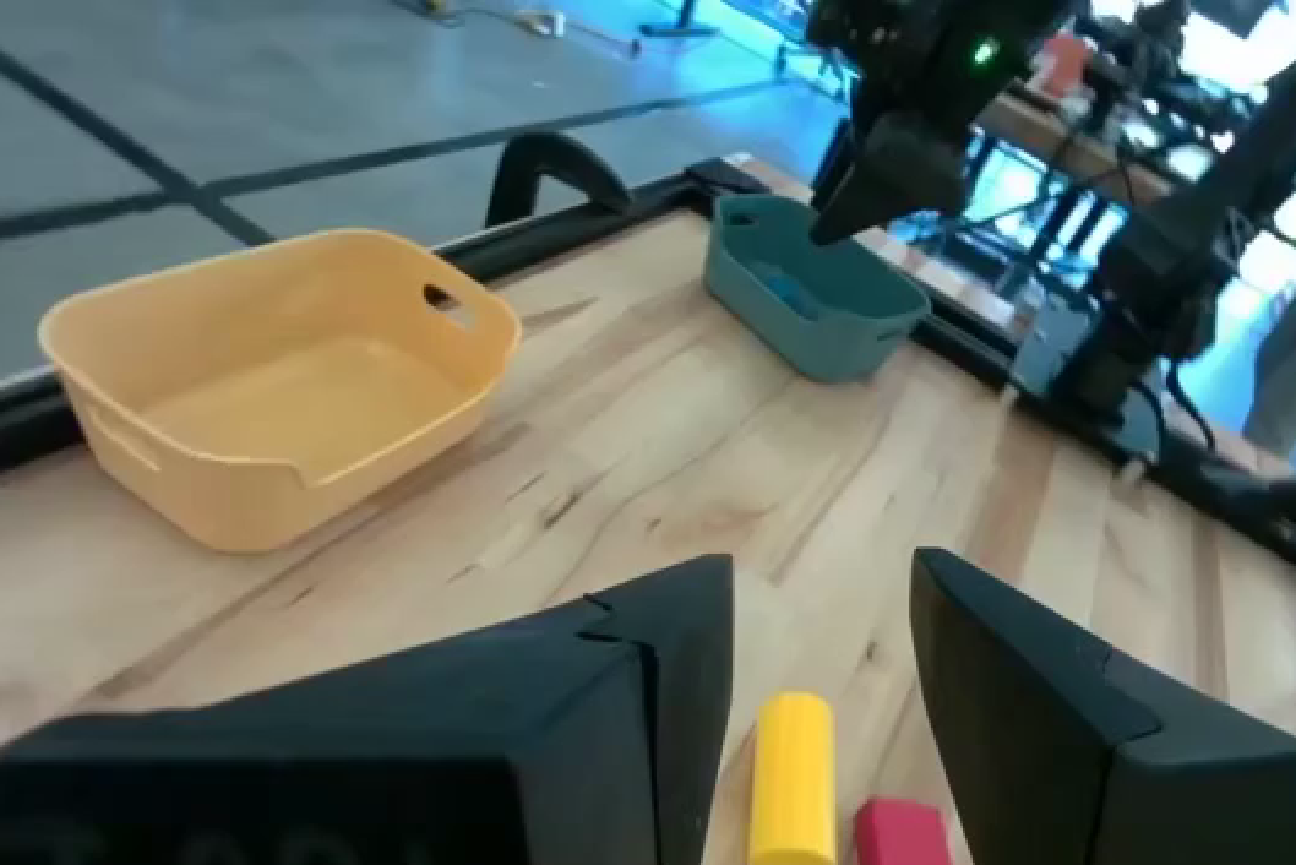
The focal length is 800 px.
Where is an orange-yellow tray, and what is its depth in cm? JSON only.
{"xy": [273, 393], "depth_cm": 34.6}
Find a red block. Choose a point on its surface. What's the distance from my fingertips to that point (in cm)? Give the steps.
Where the fingertips would meet: pixel (821, 588), depth ≈ 11.0 cm
Red block: pixel (900, 841), depth ≈ 28.4 cm
Ahead = object depth - fingertip depth = 28.4 - 11.0 = 17.4 cm
Right of the fingertips ≈ 4.5 cm
Down from the fingertips ≈ 12.2 cm
Straight-line distance = √(ahead² + right² + down²) = √(17.4² + 4.5² + 12.2²) = 21.7 cm
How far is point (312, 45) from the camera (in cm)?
264.1
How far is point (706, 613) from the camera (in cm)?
8.6
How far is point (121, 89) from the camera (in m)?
2.027
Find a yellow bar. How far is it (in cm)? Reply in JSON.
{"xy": [794, 780], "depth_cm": 27.5}
